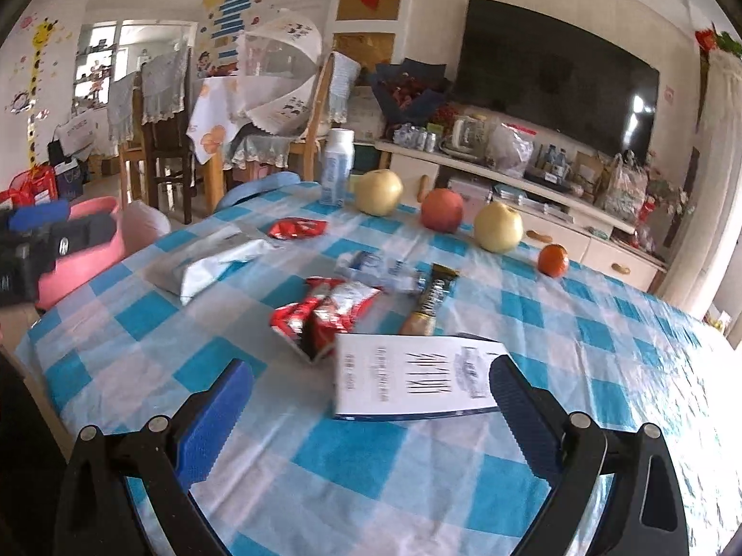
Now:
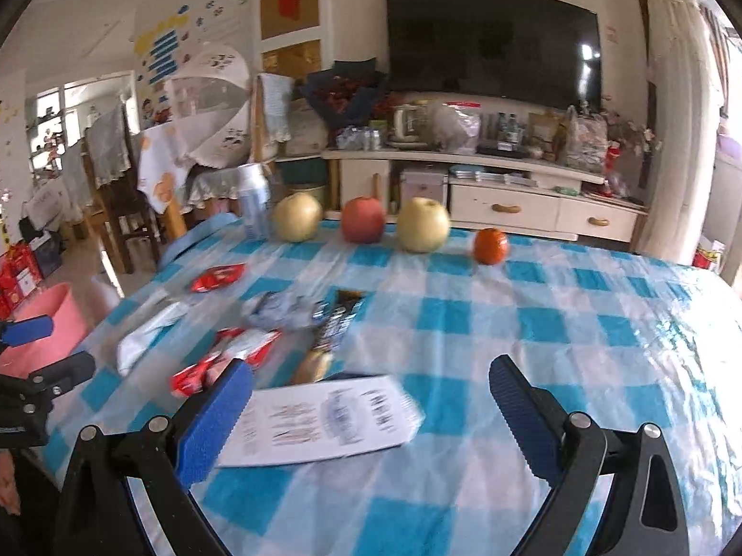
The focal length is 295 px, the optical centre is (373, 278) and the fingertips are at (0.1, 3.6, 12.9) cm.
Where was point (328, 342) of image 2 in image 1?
[431, 308]
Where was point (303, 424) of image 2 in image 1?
[437, 375]
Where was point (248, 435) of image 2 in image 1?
[379, 380]
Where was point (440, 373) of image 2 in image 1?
[525, 354]
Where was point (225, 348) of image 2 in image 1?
[329, 293]
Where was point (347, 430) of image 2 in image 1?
[474, 385]
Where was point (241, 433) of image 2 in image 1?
[372, 377]
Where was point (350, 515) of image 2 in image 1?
[465, 472]
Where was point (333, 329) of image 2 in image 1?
[435, 297]
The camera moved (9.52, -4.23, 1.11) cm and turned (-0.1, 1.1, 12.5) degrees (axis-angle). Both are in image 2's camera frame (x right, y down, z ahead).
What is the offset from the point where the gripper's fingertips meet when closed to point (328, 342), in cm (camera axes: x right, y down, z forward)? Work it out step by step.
In image 1: (431, 308)
Lens distortion: small
Without the rotation = (431, 308) rotated by (0.1, -1.1, -12.5) degrees = (430, 295)
Parallax in x = 430 - 328 = 102 px
Pixels from centre = 430 - 373 = 57 px
Depth = (focal length × move right - pixels from centre × move ahead) / parallax = (295 × 9.52 - 57 × 1.11) / 102 = (2808.4 - 63.27) / 102 = 2745.13 / 102 = 26.9 cm
Right of the camera ≈ -4.2 cm
Down from the camera ≈ 6.1 cm
From the fingertips = (right, down, depth) - fingertips = (-4.2, 6.1, 26.9) - (0.1, 3.6, 12.9) = (-4.3, 2.5, 14.0) cm
Between the fingers? no
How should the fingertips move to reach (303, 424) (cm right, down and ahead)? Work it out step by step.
In image 1: (437, 375)
Lens distortion: too large to triangulate
Depth ≈ 16.9 cm
Right of the camera ≈ -4.5 cm
Down from the camera ≈ 9.5 cm
From the fingertips = (right, down, depth) - fingertips = (-4.5, 9.5, 16.9) - (0.1, 3.6, 12.9) = (-4.6, 5.9, 4.0) cm
Between the fingers? no
